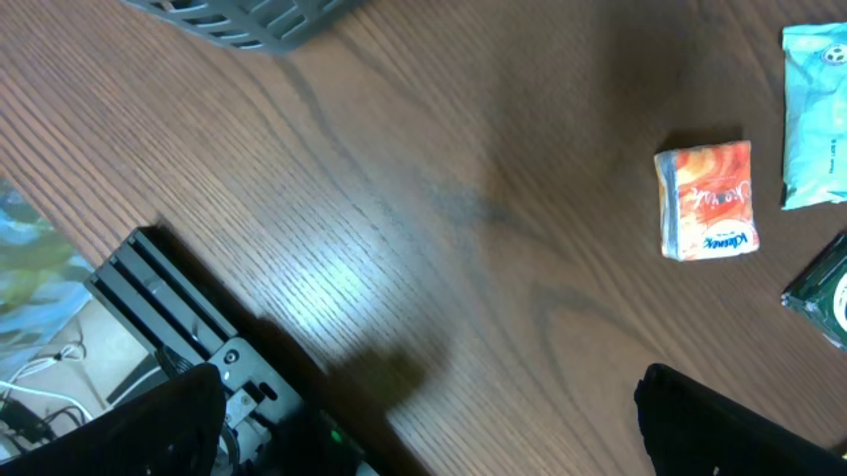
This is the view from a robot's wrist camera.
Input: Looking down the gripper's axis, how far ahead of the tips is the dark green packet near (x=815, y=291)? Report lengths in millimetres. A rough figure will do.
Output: About 172 millimeters
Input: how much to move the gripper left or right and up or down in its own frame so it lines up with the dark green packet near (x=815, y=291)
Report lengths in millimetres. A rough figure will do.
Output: 263 millimeters to the right; 86 millimeters down
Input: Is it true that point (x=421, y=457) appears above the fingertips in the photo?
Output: No
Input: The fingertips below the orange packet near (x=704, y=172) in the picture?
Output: Yes
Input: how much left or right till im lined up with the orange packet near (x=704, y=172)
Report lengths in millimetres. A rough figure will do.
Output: 175 millimeters to the right
